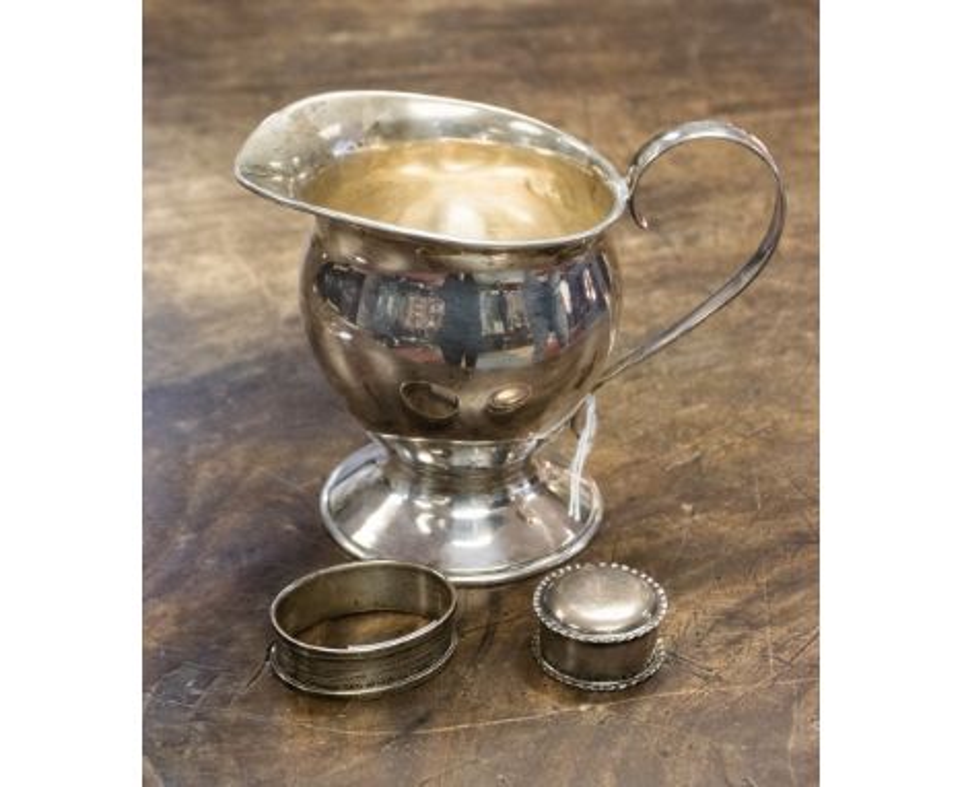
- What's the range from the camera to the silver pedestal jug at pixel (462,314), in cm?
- about 61.4 cm
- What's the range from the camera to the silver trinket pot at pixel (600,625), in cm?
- about 60.4 cm
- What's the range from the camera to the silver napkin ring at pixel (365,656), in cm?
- about 59.5 cm
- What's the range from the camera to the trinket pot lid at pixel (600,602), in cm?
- about 60.8 cm
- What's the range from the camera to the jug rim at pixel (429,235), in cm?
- about 60.3 cm
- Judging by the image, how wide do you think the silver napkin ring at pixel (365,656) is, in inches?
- about 1.5 in
